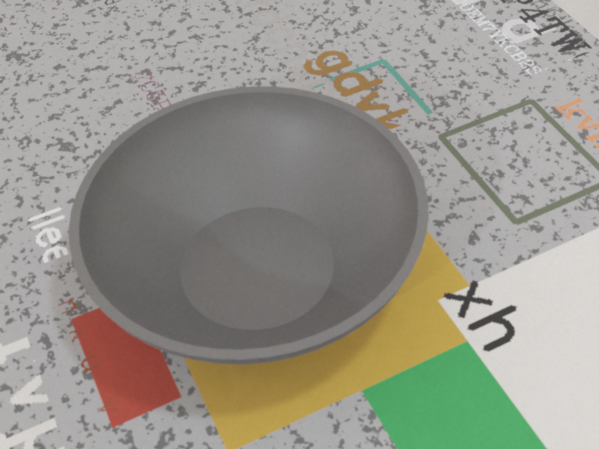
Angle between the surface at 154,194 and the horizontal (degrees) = 45
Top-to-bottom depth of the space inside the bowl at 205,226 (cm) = 3.3
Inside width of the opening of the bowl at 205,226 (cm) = 11.3
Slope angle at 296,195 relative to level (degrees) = 38
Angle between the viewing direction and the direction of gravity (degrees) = 40
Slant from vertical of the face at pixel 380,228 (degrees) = 44
